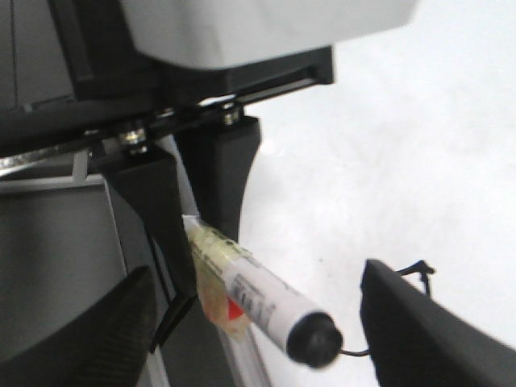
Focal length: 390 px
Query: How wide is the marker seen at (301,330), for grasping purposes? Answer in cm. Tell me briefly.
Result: I'd put it at 1.4 cm.
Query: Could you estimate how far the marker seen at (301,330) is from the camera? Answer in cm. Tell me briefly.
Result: Roughly 10.0 cm from the viewpoint.
